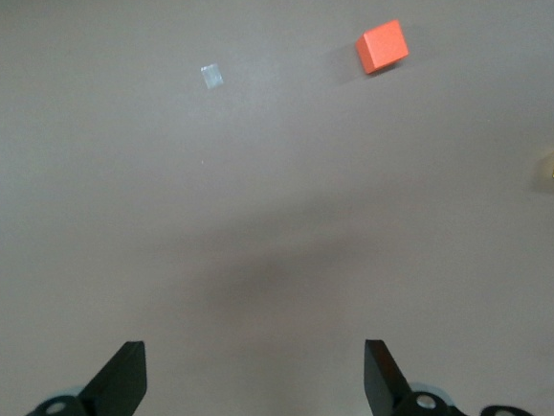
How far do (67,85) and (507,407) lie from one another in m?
0.612

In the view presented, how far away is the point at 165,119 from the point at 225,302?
301 millimetres

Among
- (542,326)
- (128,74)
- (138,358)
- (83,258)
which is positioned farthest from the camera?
(542,326)

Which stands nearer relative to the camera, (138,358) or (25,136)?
(138,358)

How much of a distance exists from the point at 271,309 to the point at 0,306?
1.423 ft

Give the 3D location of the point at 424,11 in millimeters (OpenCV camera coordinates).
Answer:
(214, -286, 533)

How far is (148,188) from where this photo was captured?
1.855 ft

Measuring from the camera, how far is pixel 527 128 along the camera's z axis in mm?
570

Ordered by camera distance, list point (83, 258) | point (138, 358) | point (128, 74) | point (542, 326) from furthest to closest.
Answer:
point (542, 326)
point (83, 258)
point (128, 74)
point (138, 358)

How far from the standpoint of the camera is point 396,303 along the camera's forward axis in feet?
2.020

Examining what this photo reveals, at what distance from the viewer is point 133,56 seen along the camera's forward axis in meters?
0.529

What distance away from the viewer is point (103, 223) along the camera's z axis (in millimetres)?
573

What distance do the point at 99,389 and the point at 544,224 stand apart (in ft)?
2.276

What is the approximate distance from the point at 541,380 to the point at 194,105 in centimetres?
75.7

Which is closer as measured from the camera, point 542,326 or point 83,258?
point 83,258

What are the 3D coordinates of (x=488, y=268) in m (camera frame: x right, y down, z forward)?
(0.352, 0.101, 0.611)

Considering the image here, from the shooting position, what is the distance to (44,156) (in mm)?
551

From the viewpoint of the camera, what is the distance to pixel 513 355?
2.111 feet

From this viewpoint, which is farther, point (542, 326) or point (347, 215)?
point (542, 326)

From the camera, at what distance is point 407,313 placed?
620 millimetres

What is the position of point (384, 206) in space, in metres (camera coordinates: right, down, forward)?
(0.169, -0.002, 0.584)

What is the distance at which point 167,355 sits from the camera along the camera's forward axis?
0.618 metres

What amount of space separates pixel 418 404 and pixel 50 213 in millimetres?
606
